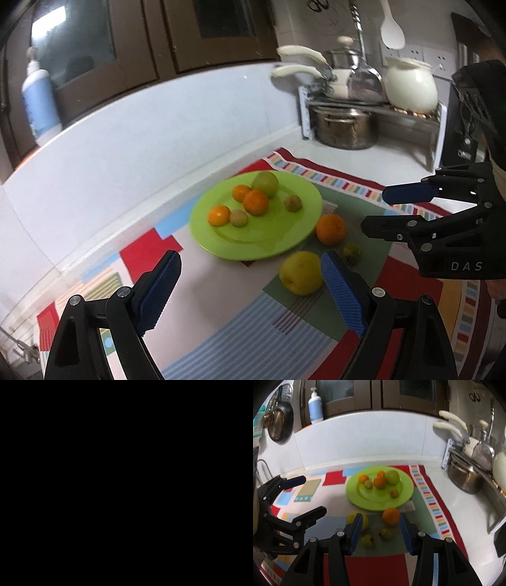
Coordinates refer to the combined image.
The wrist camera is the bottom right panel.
Find out if the green apple seen at column 392, row 477 is farther than 10 cm from the camera
Answer yes or no. Yes.
Along the viewing direction, how far away is the patchwork cloth seen at column 375, row 567 in centimetres? Reply in plain English. The depth is 14.9 cm.
Distance of the spot at pixel column 310, row 452 from the lens in centimetres? Reply in plain English. It's about 34.4 cm away.
In this image, which is closer: the spot at pixel column 458, row 483 or the spot at pixel column 373, row 565? Reply in plain English. The spot at pixel column 373, row 565 sits closer.
Range to the spot at pixel column 305, row 449 in centimetres? Reply in plain English. It's 32.9 cm away.
Straight-line distance, the patchwork cloth seen at column 375, row 567 to the green apple seen at column 392, row 477 in centimetres? Reply in plain English. They're about 25.4 cm apart.
